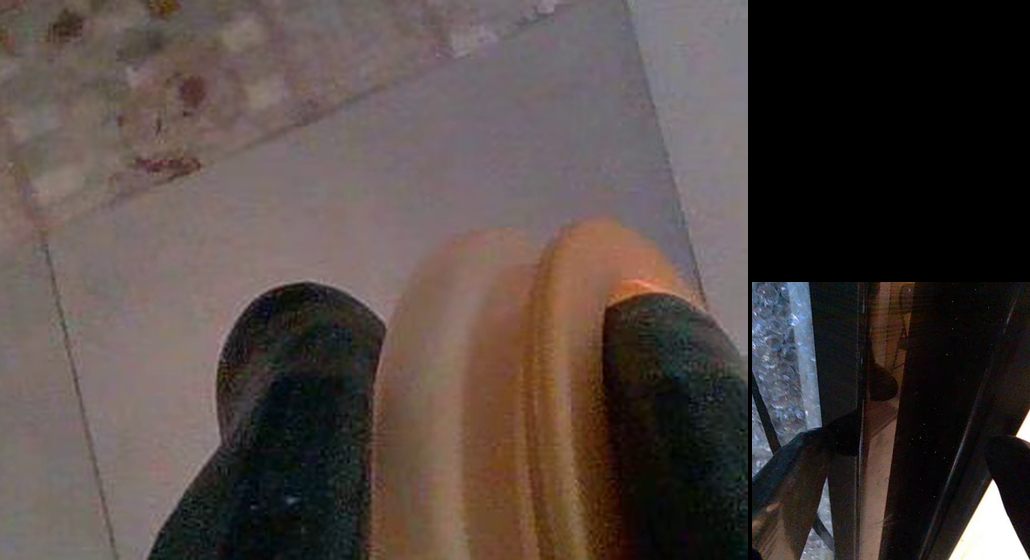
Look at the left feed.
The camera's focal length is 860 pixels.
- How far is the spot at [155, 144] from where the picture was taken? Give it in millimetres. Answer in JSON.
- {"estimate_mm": 657}
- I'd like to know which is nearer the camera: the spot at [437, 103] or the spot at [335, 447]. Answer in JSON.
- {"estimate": "spot at [335, 447]"}
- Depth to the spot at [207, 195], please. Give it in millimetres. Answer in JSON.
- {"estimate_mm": 653}
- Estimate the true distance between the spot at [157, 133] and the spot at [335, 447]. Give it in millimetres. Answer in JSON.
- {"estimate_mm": 624}
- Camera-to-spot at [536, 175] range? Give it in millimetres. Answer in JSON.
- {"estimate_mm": 644}
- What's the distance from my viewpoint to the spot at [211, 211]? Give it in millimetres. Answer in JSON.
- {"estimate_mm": 652}
